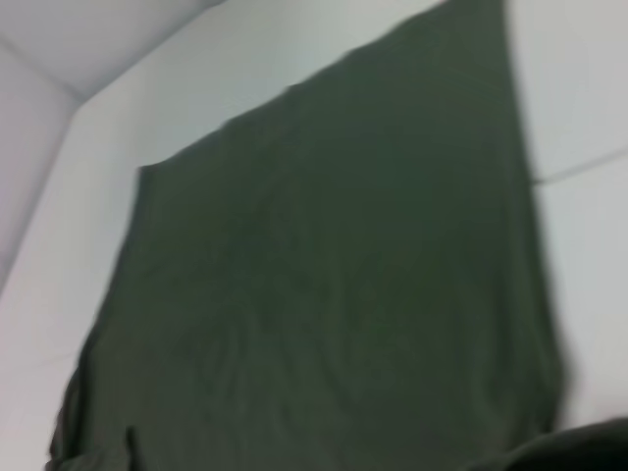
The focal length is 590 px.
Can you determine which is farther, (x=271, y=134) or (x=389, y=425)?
(x=271, y=134)

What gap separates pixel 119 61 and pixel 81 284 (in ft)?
1.687

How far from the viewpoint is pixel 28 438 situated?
2.183 ft

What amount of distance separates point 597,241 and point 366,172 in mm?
210

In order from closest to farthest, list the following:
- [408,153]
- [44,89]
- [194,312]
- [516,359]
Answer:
[516,359]
[408,153]
[194,312]
[44,89]

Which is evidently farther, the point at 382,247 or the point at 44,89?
the point at 44,89

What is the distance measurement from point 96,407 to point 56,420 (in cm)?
5.8

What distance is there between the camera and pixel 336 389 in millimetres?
410

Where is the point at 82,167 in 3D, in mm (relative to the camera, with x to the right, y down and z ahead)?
(-397, -118, 1006)

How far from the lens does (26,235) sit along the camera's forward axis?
1.020m

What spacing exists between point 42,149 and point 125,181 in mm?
366

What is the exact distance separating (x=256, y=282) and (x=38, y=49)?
83.8cm

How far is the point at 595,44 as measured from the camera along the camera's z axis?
41.6 cm

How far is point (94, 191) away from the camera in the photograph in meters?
0.916

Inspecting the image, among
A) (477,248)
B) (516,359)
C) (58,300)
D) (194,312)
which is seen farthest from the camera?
(58,300)

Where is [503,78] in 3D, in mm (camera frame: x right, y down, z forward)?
(141, -122, 458)

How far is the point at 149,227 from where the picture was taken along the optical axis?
0.726m

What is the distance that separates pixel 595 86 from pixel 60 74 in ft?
3.432

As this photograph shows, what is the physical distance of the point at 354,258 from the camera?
1.515ft

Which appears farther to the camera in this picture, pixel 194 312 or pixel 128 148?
pixel 128 148

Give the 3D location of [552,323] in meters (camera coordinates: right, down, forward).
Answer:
(0.130, 0.048, 0.335)

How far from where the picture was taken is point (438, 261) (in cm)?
40.7

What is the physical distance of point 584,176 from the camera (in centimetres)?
36.9
